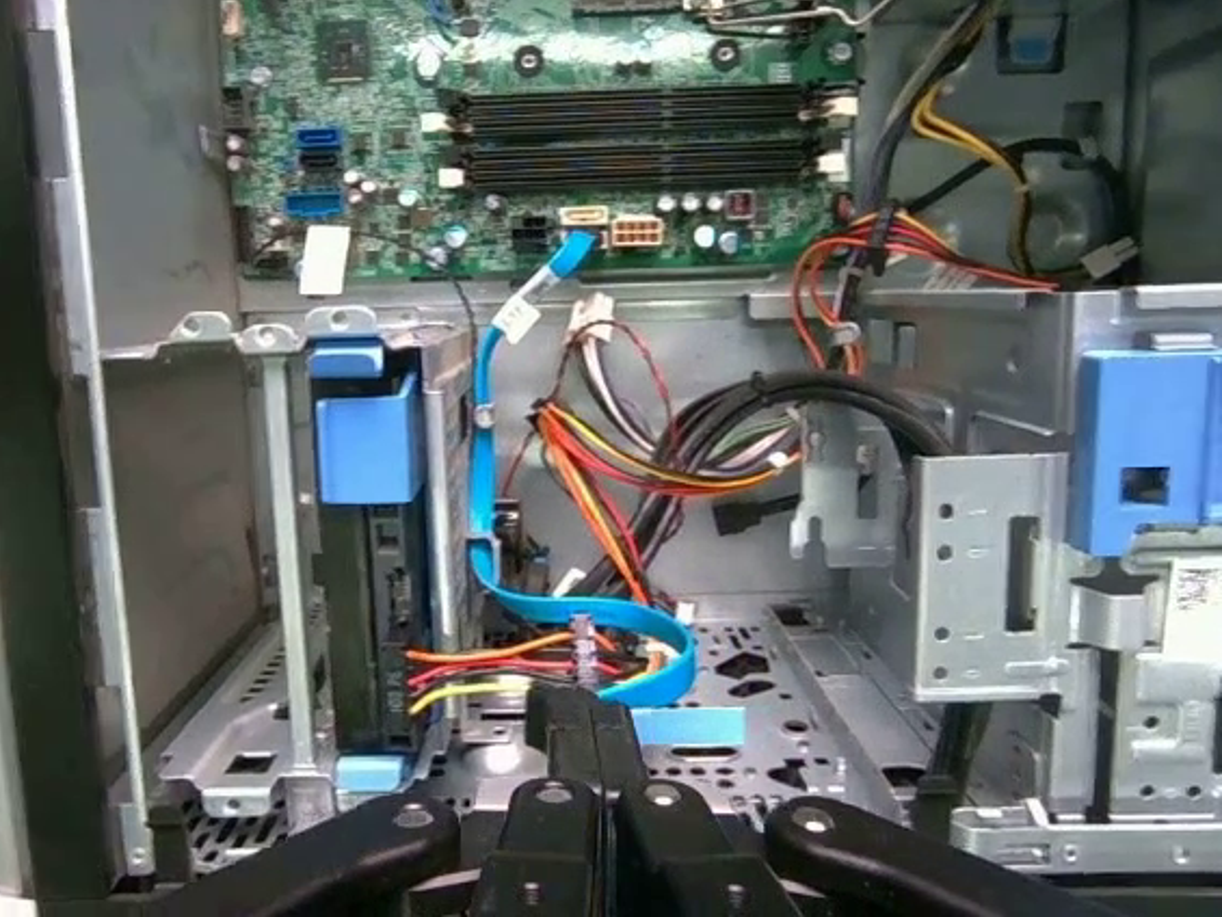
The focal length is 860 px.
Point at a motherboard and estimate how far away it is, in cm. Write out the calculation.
Pixel: (479, 68)
Edges: (226, 80), (855, 80)
Size in the image = 855 - 226 = 629 px
Real size ≈ 24.3 cm
Depth = focal length * real size / size in the image = 860 * 24.3 / 629 = 33.2 cm
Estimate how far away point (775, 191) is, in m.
0.331
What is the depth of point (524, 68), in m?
0.327
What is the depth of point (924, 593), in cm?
20.2
